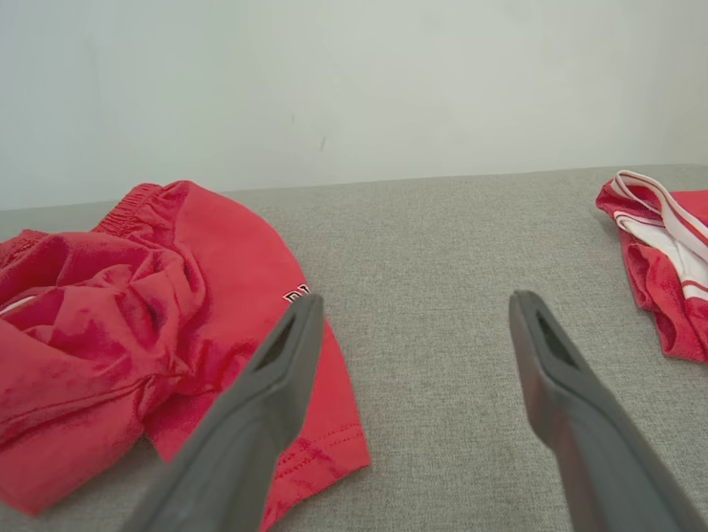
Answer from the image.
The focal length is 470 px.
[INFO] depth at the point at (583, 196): 0.382 m
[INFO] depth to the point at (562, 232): 0.328 m
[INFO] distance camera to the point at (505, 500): 0.174 m
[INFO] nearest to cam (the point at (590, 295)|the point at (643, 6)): the point at (590, 295)
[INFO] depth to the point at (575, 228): 0.331 m
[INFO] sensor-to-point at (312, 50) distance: 0.601 m
